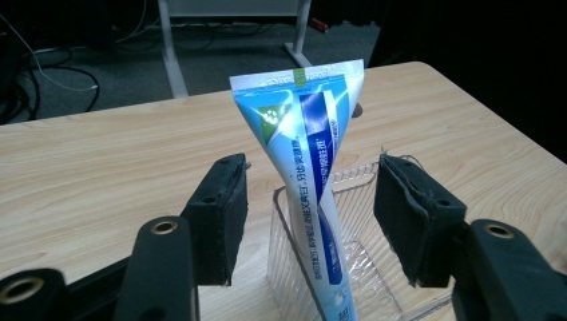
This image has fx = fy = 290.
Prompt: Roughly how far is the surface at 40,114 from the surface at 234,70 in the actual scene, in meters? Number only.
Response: 0.872

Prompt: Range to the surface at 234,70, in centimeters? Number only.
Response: 156.0

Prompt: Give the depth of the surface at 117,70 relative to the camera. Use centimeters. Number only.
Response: 141.2

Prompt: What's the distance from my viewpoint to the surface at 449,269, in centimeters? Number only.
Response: 7.3

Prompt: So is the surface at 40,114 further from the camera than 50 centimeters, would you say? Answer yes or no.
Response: yes

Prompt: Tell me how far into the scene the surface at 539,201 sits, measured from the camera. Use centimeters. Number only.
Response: 35.7

